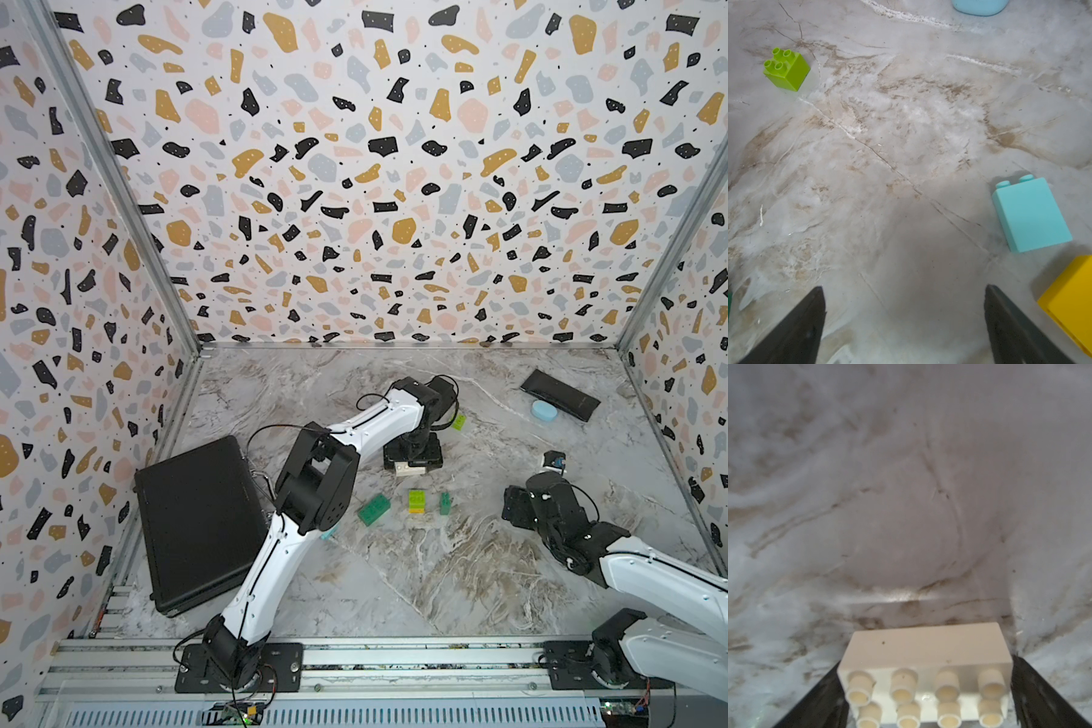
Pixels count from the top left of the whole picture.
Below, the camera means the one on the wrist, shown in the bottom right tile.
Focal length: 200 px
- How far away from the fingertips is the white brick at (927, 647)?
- 23 mm
